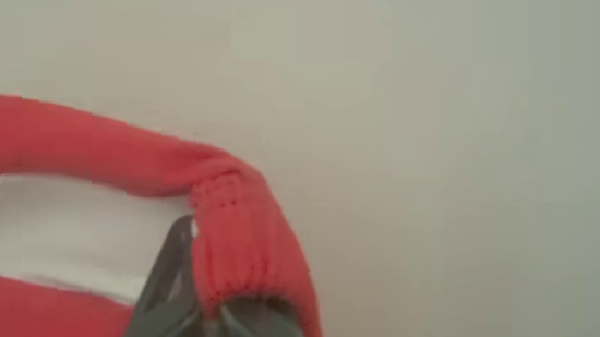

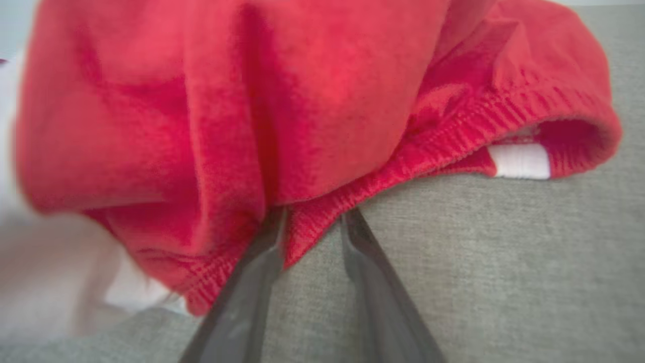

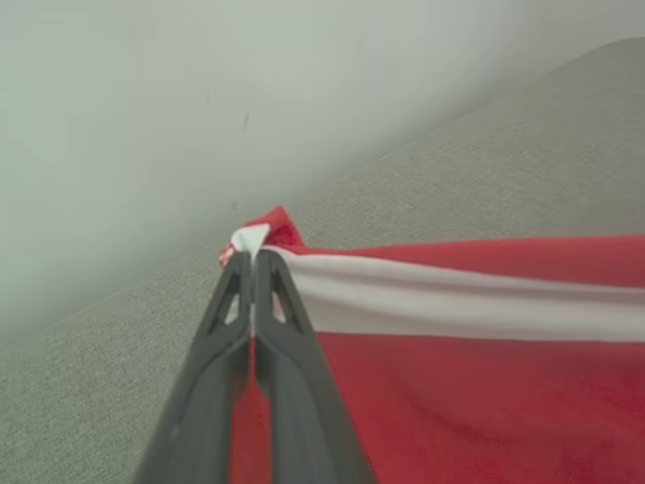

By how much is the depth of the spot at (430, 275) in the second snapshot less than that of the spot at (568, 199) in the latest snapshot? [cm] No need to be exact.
26cm
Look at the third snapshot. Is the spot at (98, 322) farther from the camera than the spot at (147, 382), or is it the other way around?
the spot at (98, 322)
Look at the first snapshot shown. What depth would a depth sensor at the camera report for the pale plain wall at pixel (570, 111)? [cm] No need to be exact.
24cm
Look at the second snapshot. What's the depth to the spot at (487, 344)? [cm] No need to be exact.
6cm
